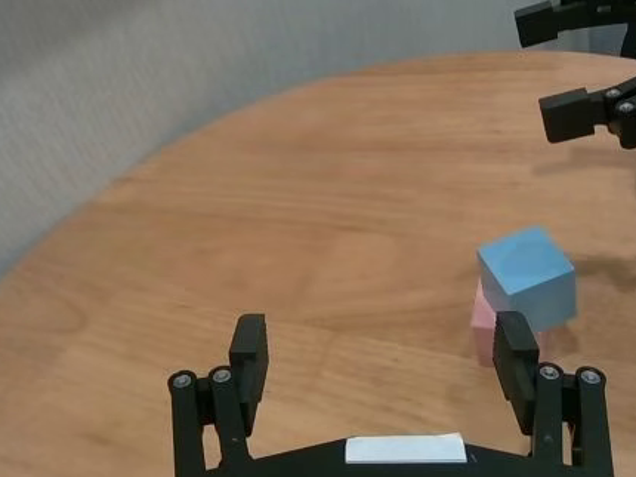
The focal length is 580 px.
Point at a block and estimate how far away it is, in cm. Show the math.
Position in the image: (525, 273)
Edge pixels: (511, 236), (546, 329)
Size in the image = sqrt((546 - 511)^2 + (329 - 236)^2) = 99 px
Physical size: about 4.1 cm
Distance from the camera = focal length * physical size / size in the image = 580 * 4.1 / 99 = 24.0 cm
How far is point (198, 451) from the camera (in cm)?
12.6
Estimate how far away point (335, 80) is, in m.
0.54
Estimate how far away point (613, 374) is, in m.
0.26
